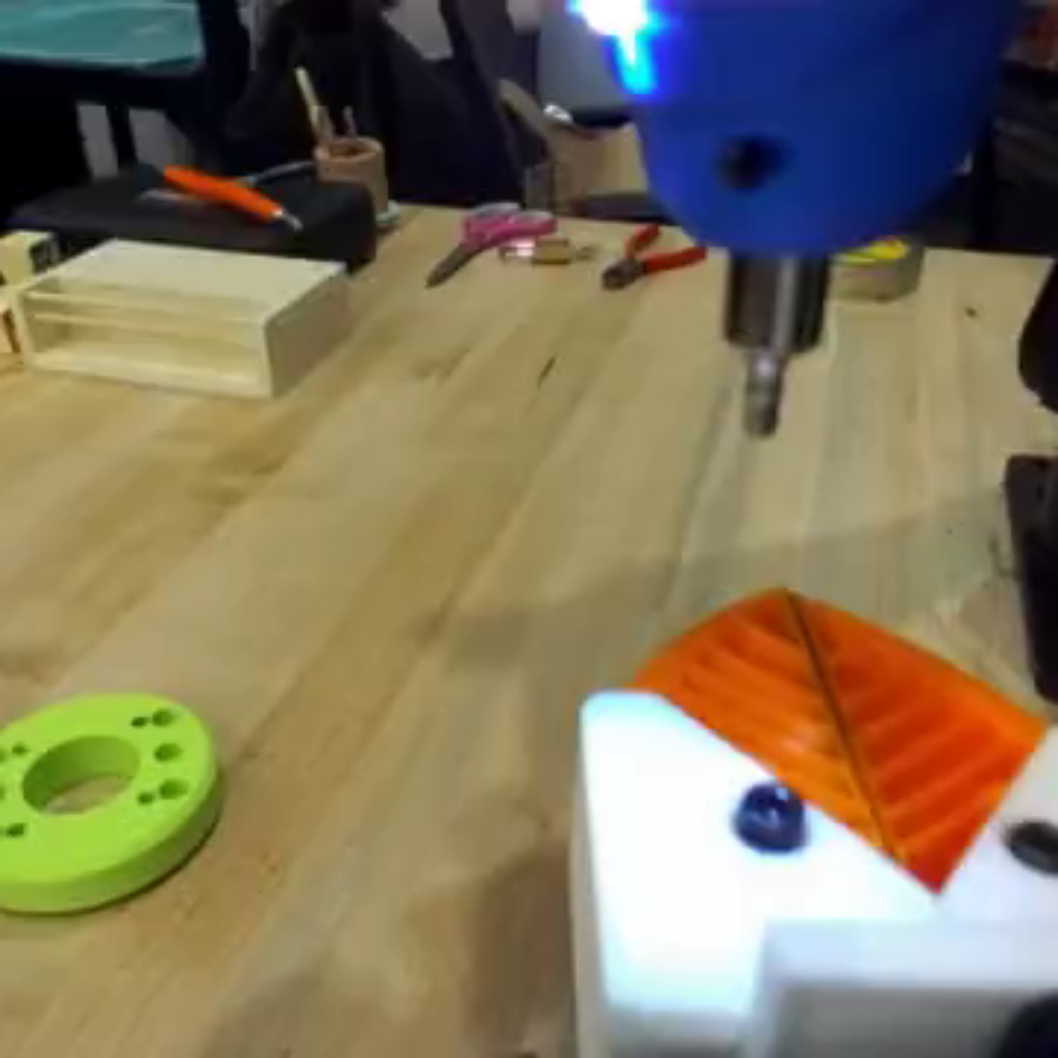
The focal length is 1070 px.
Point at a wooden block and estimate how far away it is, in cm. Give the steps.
Position in the image: (210, 321)
Opposite edges: (15, 302), (345, 335)
Span in the image = √((345 − 15)² + (335 − 302)²) = 332 px
True span ≈ 21.2 cm
Depth = focal length × true span / span in the image = 1070 × 21.2 / 332 = 68.3 cm
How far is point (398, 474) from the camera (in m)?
0.580
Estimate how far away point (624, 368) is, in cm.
69.7
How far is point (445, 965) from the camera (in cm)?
32.4
